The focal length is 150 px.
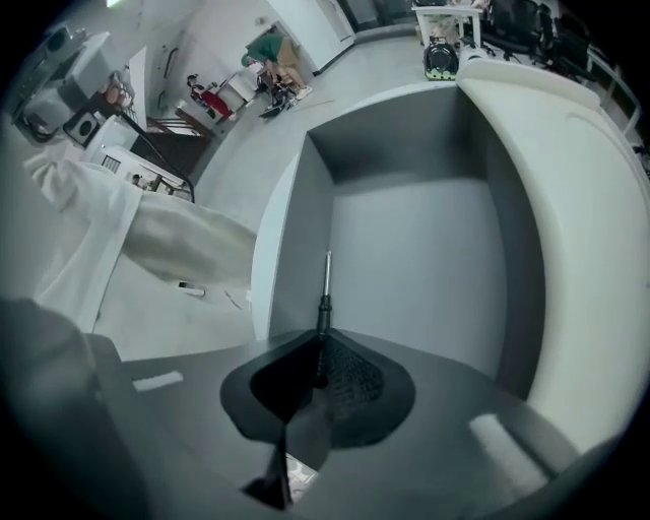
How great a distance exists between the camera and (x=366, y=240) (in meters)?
0.12

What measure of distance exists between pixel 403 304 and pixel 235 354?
10.5 centimetres

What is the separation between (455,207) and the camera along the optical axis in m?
0.09

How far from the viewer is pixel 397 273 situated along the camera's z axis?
0.334 feet

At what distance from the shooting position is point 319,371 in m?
0.10

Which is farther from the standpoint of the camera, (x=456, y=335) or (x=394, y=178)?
(x=394, y=178)

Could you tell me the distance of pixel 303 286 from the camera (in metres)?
0.10

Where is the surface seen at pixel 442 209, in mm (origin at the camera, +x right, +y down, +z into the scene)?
(87, -33, 94)

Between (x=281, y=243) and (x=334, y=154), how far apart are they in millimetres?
95

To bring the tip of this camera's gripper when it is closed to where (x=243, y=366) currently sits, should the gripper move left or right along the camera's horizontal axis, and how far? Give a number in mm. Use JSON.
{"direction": "left", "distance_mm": 29}

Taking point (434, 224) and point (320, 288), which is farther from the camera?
point (320, 288)

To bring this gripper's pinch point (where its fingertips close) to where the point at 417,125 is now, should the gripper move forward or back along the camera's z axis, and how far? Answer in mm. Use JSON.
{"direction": "back", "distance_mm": 25}

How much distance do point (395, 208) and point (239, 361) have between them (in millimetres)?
140

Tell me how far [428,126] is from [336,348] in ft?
0.55

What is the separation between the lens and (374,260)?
0.368 ft

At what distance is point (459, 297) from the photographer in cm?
7.8

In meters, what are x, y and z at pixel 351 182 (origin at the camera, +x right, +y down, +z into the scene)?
(0.027, -0.069, 0.137)

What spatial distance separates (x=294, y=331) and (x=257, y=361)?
0.04m

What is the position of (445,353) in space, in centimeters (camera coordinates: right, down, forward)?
(8.7, 7.0, 8.2)

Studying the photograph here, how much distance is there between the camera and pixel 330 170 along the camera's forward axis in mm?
138

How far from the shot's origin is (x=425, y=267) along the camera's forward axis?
0.09 metres

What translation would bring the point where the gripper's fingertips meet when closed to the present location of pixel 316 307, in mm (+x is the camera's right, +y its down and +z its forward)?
(1, -10, 19)

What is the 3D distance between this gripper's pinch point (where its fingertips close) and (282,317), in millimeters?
25

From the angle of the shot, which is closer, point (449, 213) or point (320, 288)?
point (449, 213)
